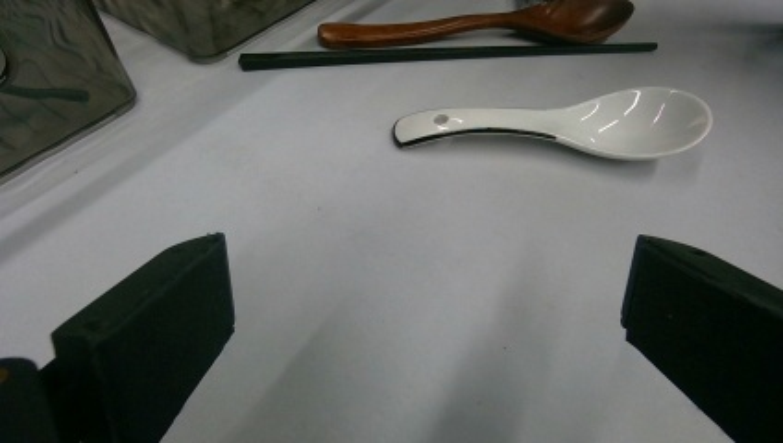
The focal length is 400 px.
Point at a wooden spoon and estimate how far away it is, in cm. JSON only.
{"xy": [562, 21], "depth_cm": 22.4}
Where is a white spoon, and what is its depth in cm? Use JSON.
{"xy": [643, 124], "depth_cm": 17.9}
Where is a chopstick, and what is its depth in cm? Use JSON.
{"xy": [265, 59], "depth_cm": 19.3}
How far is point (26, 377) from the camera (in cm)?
4.5
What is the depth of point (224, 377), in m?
0.114
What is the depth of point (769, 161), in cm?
19.3
